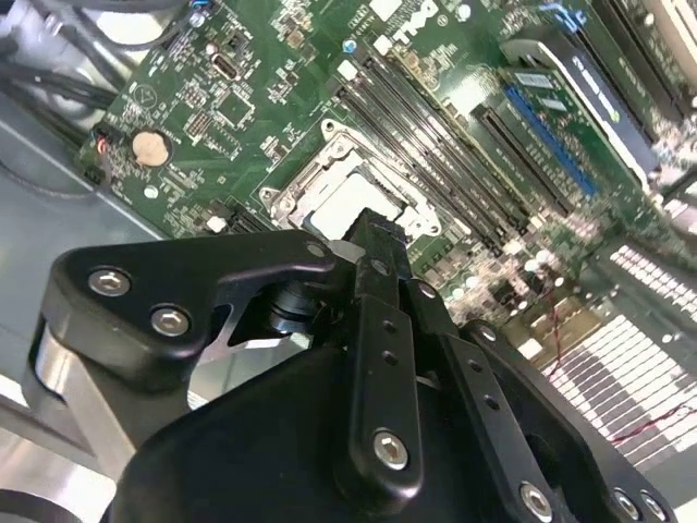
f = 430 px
**Question:** Let me know the depth of the spot at (482, 418).
**Answer:** about 3.1in

**Question:** Please compare the spot at (664, 389) and the spot at (609, 236) and say which is nearer to the camera.
**Answer:** the spot at (664, 389)

**Question:** Work out which of the spot at (551, 137) and the spot at (64, 360) is closer to the camera.
**Answer:** the spot at (64, 360)

**Question:** how far between the spot at (609, 236) and the spot at (482, 418)
**Answer:** about 10.7in

**Question:** What depth does the camera see the spot at (124, 269) at?
**Answer:** about 3.0in

**Question:** Camera-to-spot at (573, 501) range?
**Answer:** about 3.3in

**Question:** Measure the straight-line distance from the spot at (551, 137) to the spot at (573, 501).
**Answer:** about 8.6in

